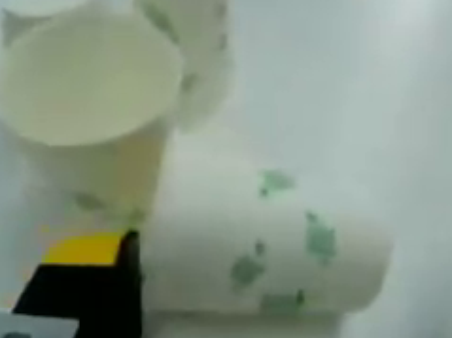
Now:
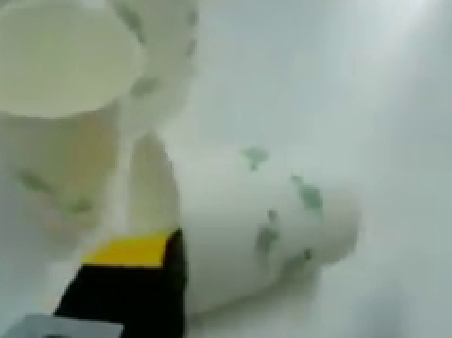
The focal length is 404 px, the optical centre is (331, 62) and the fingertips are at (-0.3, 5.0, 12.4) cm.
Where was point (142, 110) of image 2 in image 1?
[184, 110]
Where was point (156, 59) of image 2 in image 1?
[190, 58]
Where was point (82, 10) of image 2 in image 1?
[110, 20]
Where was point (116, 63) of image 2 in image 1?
[154, 74]
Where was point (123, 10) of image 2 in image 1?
[151, 12]
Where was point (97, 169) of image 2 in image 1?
[147, 180]
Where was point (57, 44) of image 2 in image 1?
[90, 61]
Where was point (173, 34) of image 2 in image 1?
[204, 30]
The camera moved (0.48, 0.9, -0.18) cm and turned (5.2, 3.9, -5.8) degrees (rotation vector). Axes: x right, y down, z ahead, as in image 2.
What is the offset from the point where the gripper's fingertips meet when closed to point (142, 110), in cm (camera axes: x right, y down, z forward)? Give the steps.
In image 1: (184, 110)
Lens distortion: too large to triangulate
Depth ≈ 21.5 cm
Right of the camera ≈ -11.0 cm
Down from the camera ≈ 2.8 cm
From the fingertips = (right, down, depth) − fingertips = (-11.0, 2.8, 21.5) − (-0.3, 5.0, 12.4) = (-10.7, -2.2, 9.1) cm
Between the fingers? no
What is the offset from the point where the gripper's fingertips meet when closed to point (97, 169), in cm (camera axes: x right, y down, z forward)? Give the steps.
In image 1: (147, 180)
Lens distortion: too large to triangulate
Depth ≈ 13.3 cm
Right of the camera ≈ -9.1 cm
Down from the camera ≈ 4.1 cm
From the fingertips = (right, down, depth) − fingertips = (-9.1, 4.1, 13.3) − (-0.3, 5.0, 12.4) = (-8.8, -0.9, 0.9) cm
Between the fingers? no
